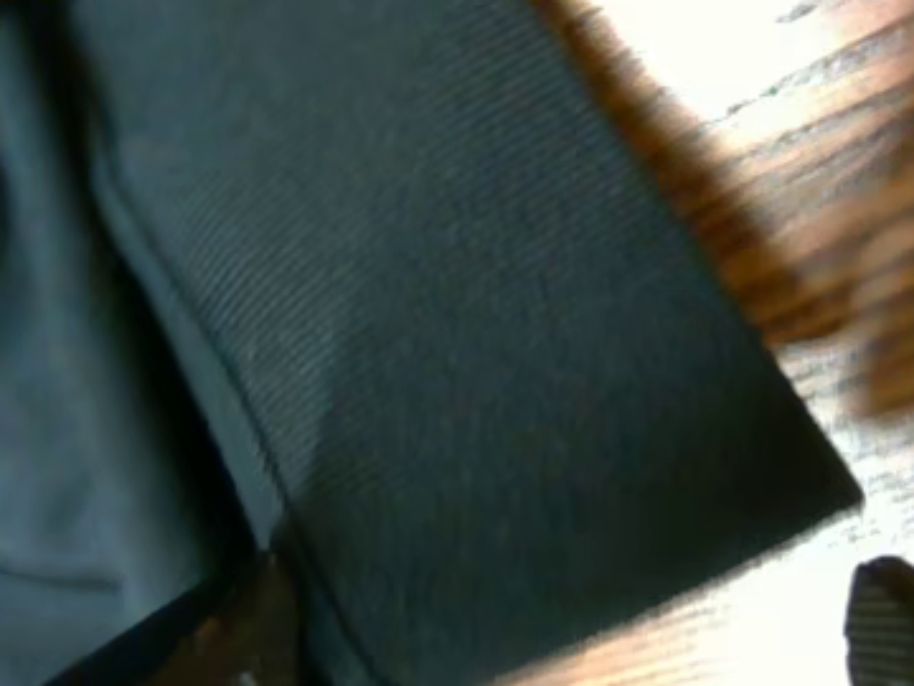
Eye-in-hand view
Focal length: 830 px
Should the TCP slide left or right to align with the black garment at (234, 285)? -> Left.
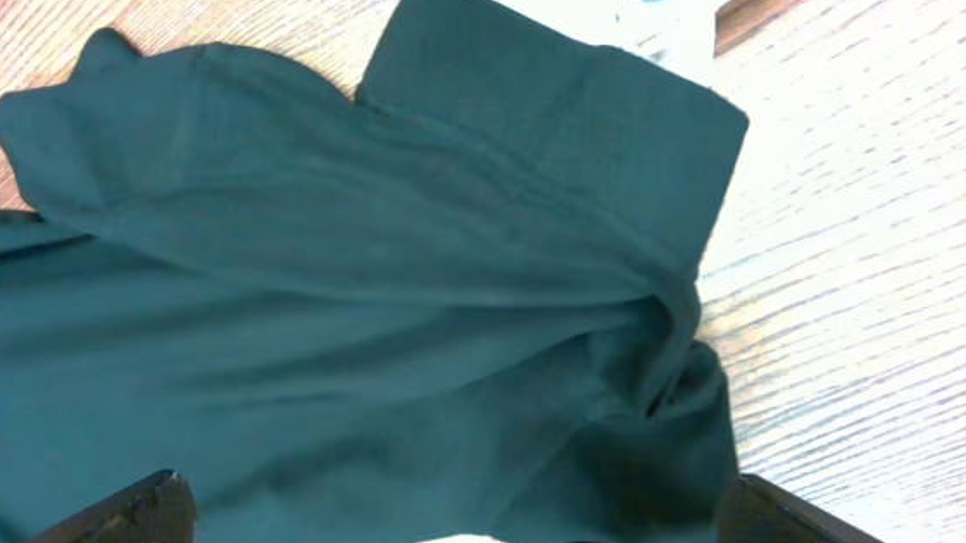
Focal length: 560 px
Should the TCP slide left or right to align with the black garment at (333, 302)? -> Left.
